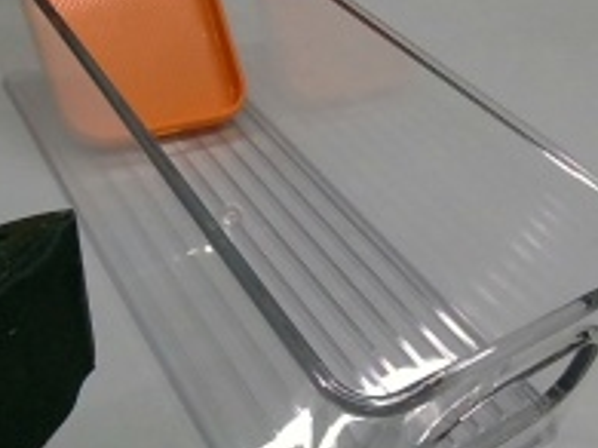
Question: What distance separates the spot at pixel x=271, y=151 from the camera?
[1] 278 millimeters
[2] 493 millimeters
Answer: 1

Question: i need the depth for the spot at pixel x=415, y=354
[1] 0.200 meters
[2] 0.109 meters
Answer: 1

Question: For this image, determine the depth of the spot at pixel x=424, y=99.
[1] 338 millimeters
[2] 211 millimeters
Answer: 2

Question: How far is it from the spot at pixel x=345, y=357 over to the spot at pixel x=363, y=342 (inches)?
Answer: 0.3 inches

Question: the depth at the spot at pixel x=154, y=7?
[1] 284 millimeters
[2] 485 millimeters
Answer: 1

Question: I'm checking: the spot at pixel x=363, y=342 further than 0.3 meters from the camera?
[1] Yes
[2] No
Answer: 2

